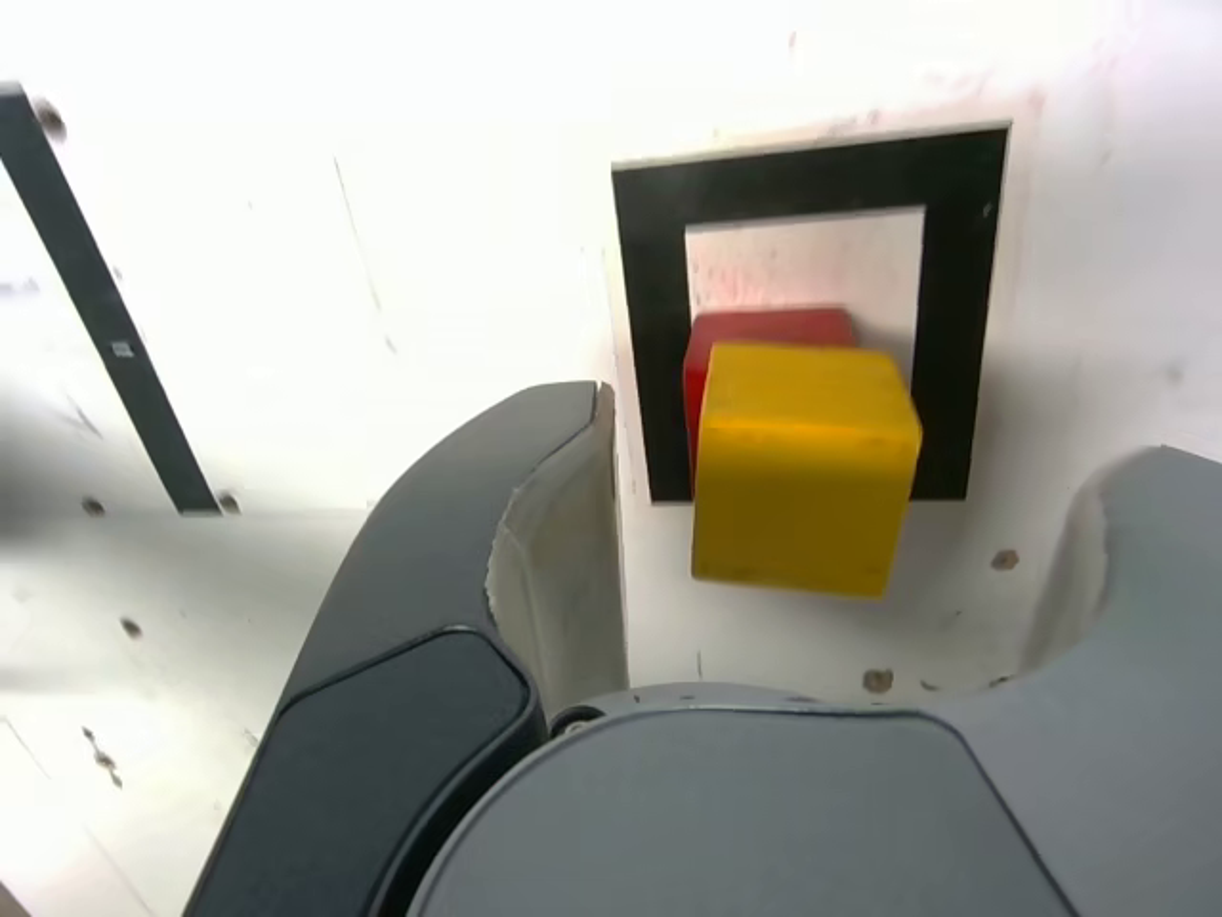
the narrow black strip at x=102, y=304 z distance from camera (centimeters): 25
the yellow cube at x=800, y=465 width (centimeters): 4
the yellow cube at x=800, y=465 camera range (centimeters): 14
